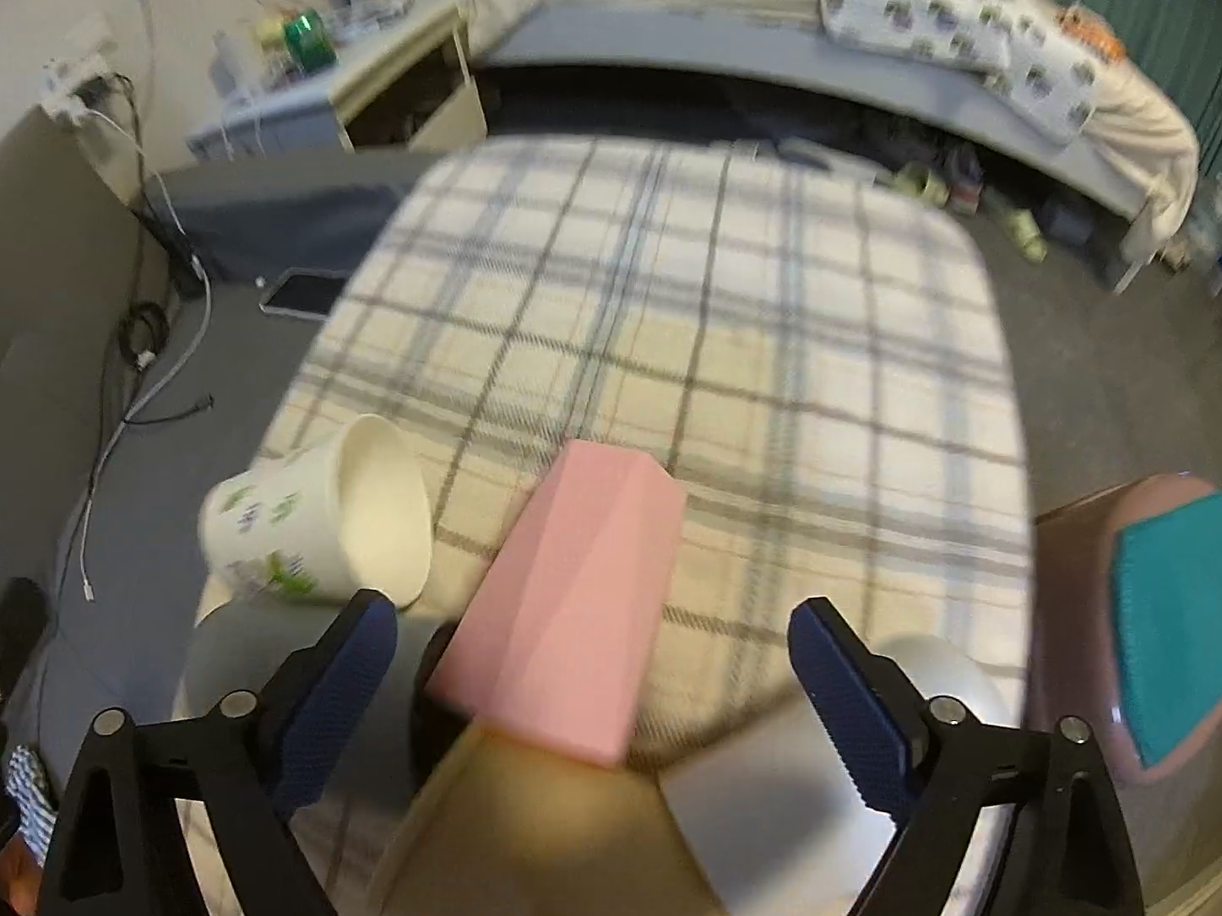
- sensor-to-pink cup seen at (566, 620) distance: 14cm
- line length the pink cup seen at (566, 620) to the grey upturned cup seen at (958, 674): 12cm
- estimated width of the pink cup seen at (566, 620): 5cm
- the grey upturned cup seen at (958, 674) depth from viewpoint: 11cm
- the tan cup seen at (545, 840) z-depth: 10cm
